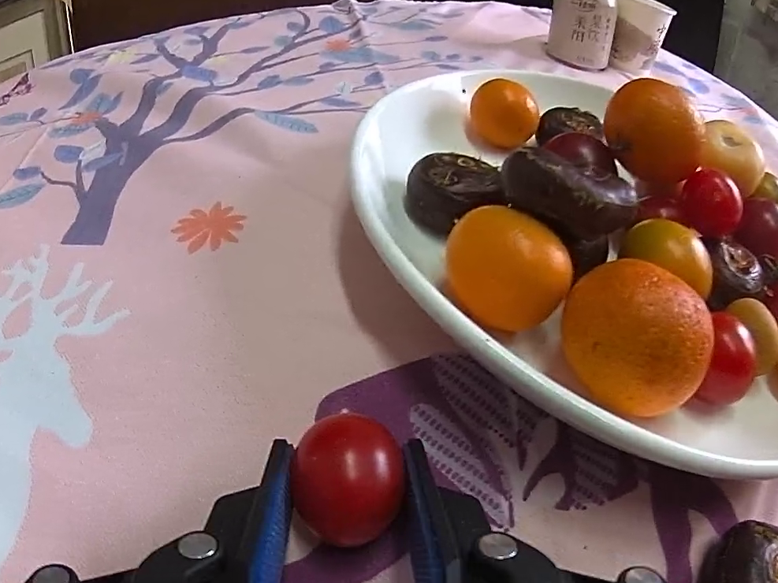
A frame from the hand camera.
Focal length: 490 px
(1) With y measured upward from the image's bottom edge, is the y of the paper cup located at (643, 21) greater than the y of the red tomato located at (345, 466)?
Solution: yes
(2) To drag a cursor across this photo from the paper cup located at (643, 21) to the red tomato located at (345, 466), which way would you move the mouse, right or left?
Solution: left
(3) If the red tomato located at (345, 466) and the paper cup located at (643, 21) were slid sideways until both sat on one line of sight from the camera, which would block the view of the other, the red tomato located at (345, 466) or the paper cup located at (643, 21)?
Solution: the red tomato
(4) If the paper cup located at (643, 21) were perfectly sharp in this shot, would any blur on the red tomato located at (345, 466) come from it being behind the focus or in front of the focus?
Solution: in front of the focus
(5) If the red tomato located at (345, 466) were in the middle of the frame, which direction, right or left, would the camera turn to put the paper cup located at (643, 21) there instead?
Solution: right
